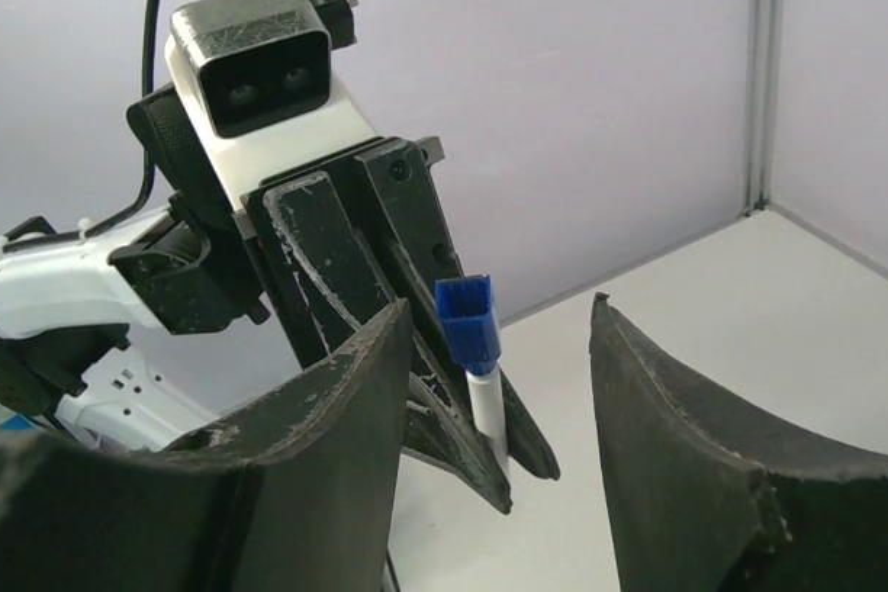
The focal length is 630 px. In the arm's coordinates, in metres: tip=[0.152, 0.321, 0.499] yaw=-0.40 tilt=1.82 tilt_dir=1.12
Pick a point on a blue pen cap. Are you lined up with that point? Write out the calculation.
Blue pen cap: at (462, 293)
Spot straight below the gripper: (500, 315)
Error right in the image ≈ -0.008 m
Error up in the image ≈ 0.004 m
Image right, in the arm's axes = (cos(yaw), sin(yaw)) = (cos(-0.40), sin(-0.40)) = (0.921, -0.389)
Image up, in the arm's axes = (-sin(yaw), cos(yaw)) = (0.389, 0.921)
Move = error right · image right + error up · image up = -0.008 · (0.921, -0.389) + 0.004 · (0.389, 0.921) = (-0.006, 0.007) m
Goal = tip + move = (0.152, 0.321) + (-0.006, 0.007) = (0.146, 0.328) m
Distance to move = √((-0.006)² + 0.007²) = 0.009 m
Lined up (within 0.02 m)? 0.009 < 0.02, so yes
